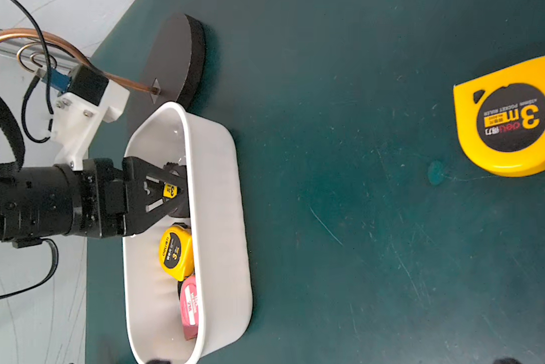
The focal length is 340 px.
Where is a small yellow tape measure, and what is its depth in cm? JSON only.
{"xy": [518, 112], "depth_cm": 17.9}
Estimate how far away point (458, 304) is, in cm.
21.4
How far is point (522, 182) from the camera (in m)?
0.197
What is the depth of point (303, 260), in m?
0.303
